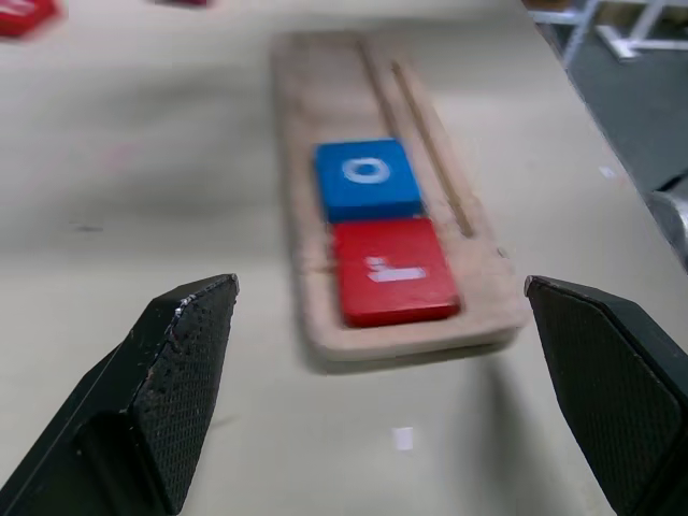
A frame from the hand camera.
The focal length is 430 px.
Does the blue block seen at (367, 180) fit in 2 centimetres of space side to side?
No.
